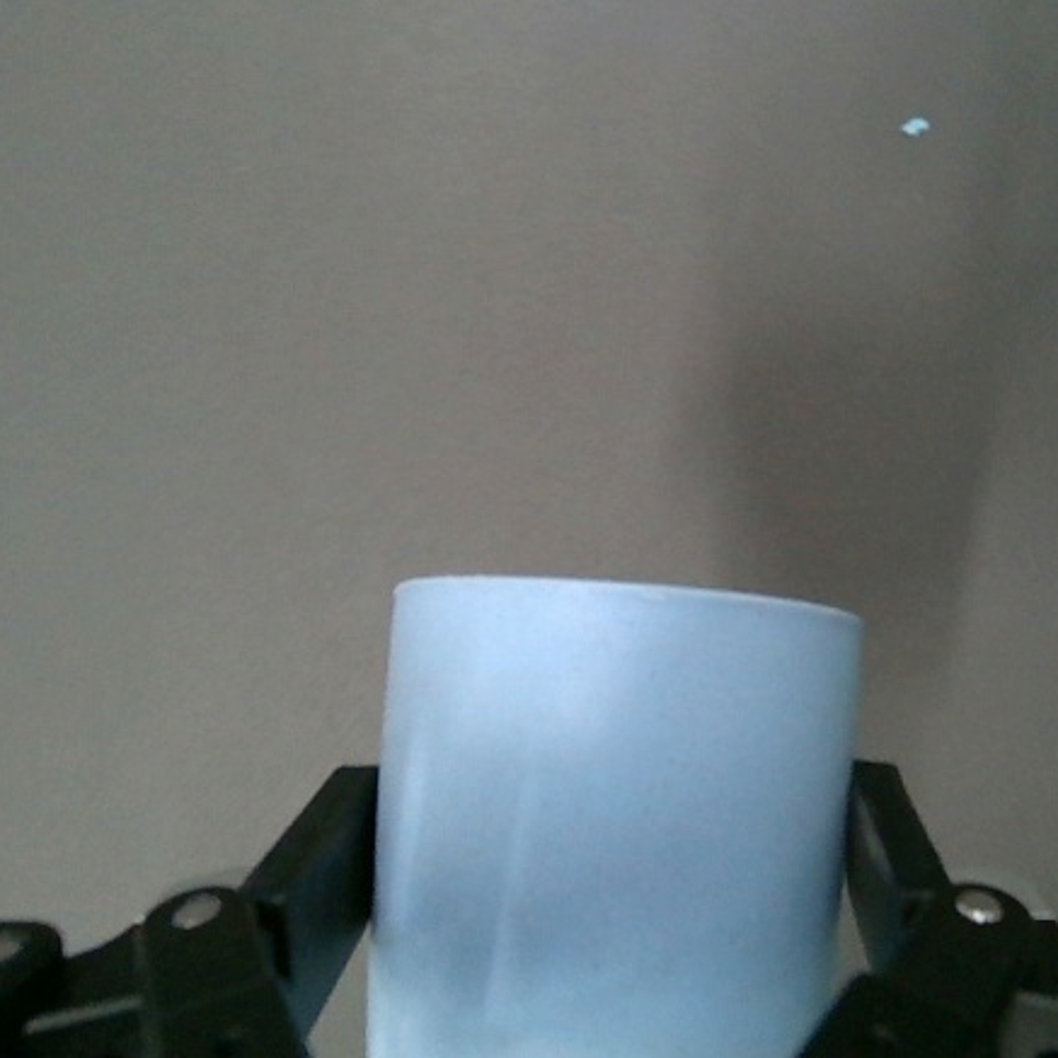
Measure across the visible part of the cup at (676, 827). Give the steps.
Physical size ~ 6.9 cm
Opposite edges: (378, 813), (842, 836)
Size in pixels = sqrt((842 - 378)**2 + (836 - 813)**2) = 465 px
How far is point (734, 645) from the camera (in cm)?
12.6
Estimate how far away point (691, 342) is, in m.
0.290
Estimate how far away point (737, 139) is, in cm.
28.6
